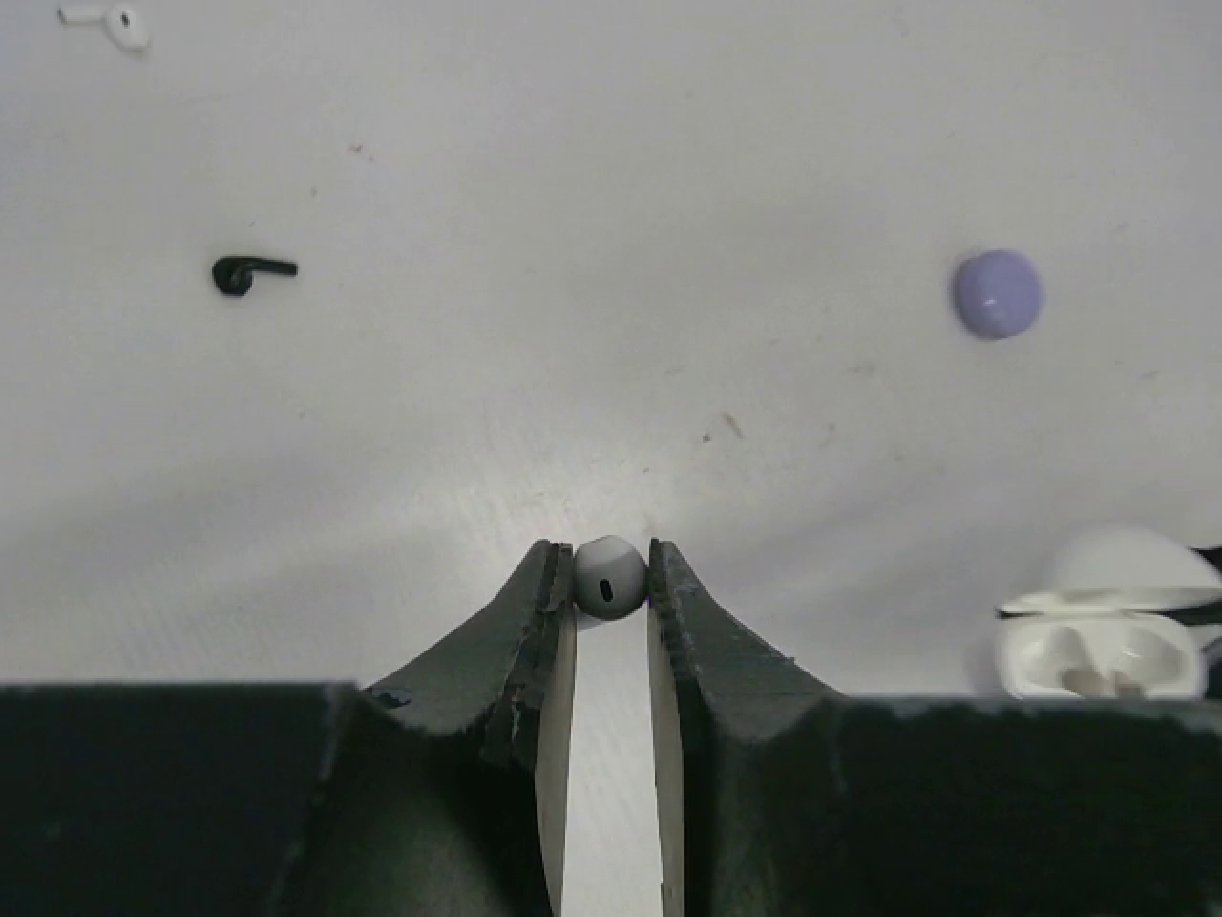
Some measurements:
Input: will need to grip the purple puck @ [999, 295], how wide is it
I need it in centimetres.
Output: Approximately 4.9 centimetres
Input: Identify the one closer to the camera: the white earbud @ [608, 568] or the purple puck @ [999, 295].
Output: The white earbud
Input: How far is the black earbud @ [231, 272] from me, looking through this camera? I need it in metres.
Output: Approximately 0.306 metres
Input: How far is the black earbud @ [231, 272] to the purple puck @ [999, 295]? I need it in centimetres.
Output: Approximately 38.4 centimetres
